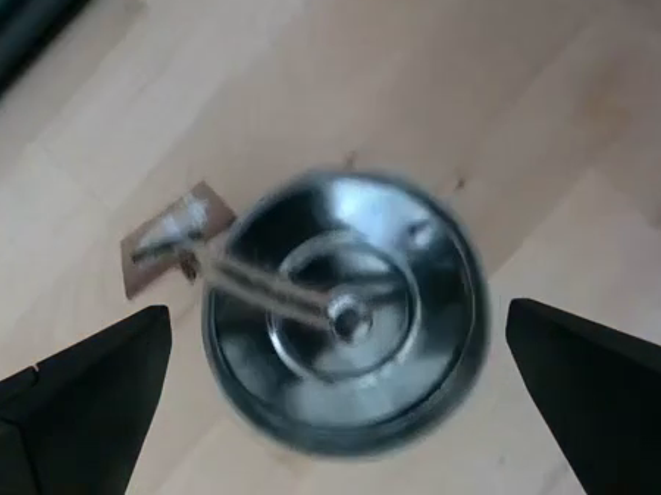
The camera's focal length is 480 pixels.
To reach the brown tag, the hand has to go left.
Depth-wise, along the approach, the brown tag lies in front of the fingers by 10 centimeters.
